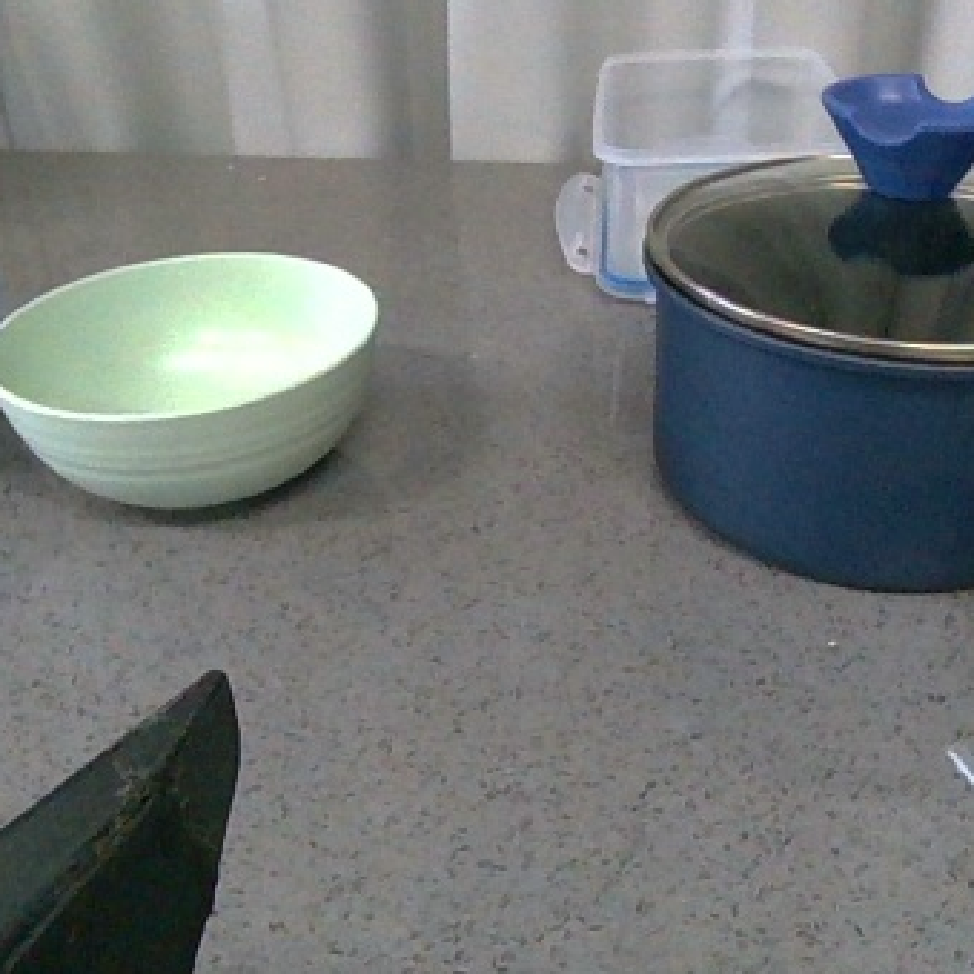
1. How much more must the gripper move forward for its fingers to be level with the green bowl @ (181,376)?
around 13.3 in
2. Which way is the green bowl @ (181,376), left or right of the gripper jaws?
left
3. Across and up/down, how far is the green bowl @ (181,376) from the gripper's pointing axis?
left by 6.9 in and down by 5.3 in
